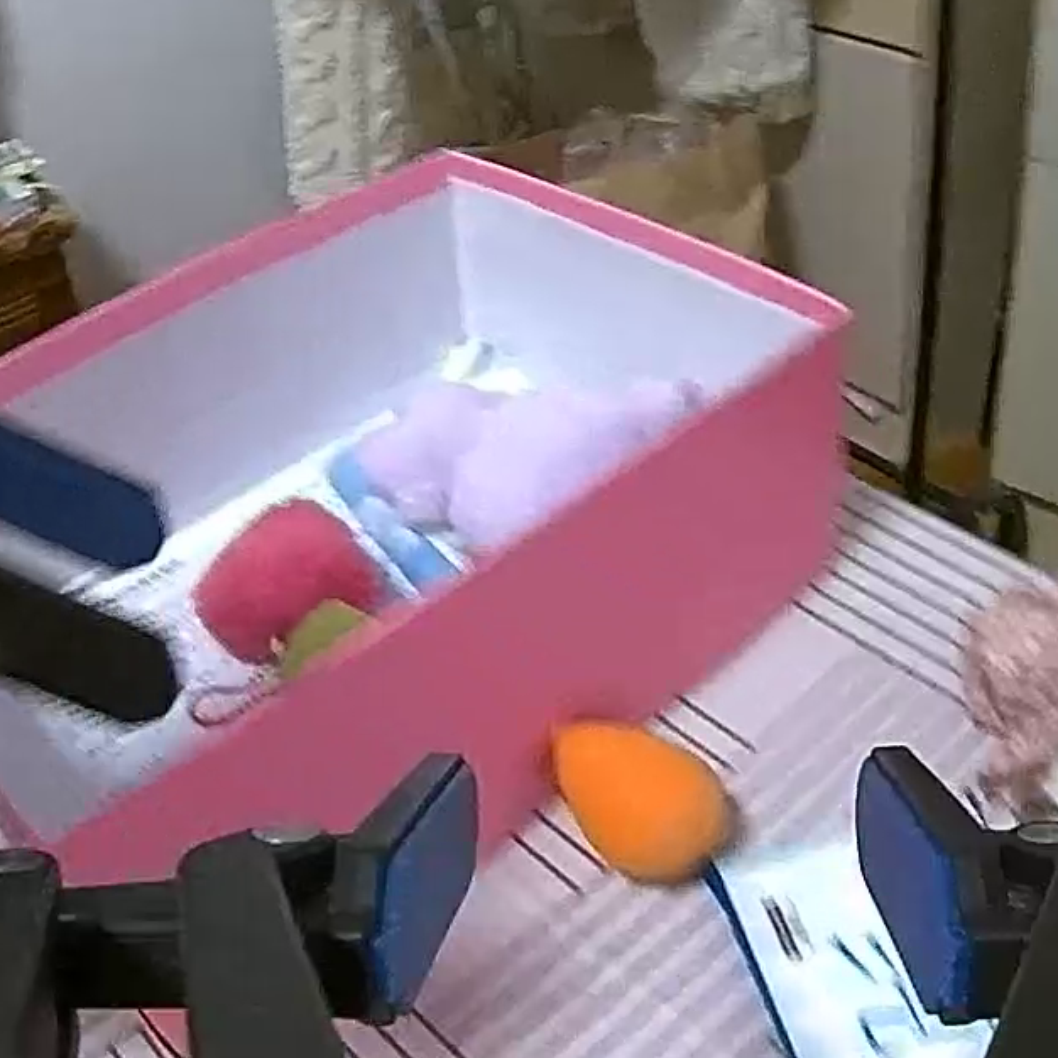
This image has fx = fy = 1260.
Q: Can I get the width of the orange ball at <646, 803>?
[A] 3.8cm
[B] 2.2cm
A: A
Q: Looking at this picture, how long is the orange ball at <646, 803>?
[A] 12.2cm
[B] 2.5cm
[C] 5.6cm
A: C
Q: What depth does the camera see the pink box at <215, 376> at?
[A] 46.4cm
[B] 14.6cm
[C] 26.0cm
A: A
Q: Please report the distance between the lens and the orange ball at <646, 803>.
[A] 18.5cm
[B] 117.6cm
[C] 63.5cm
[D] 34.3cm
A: D
